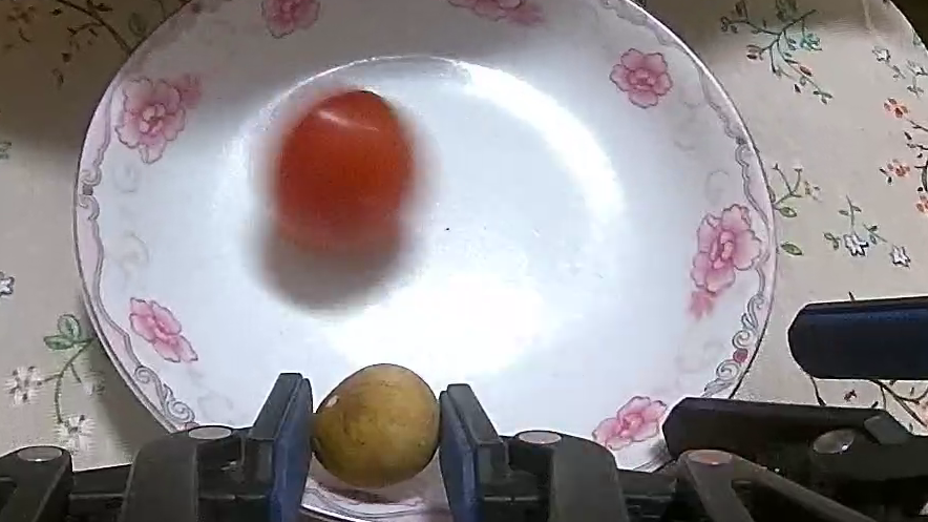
Horizontal move in the image needed to bring the white floral plate at (x=582, y=265) to the small yellow fruit at (x=378, y=421): left.
the on-screen vertical direction for getting the white floral plate at (x=582, y=265) to the small yellow fruit at (x=378, y=421) is down
Pushing the white floral plate at (x=582, y=265) to the small yellow fruit at (x=378, y=421) moves it, in depth from the camera, closer
